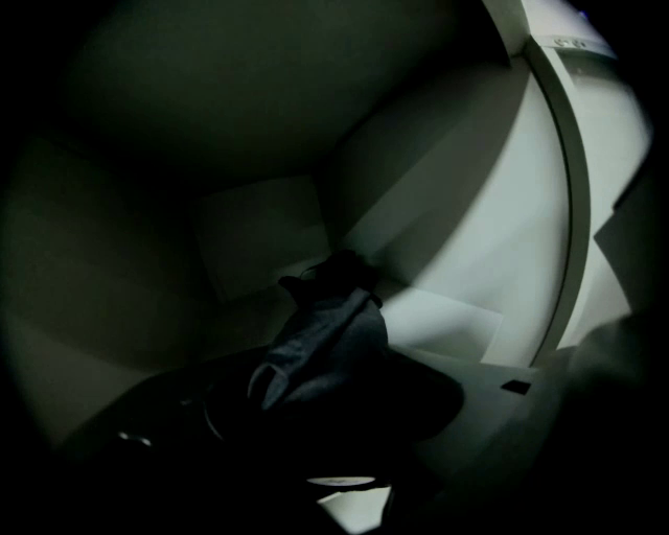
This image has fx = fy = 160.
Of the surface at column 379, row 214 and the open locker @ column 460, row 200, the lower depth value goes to the open locker @ column 460, row 200.
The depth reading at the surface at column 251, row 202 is 31.2 centimeters.
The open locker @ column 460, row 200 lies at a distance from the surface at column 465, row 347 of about 12.3 centimeters.
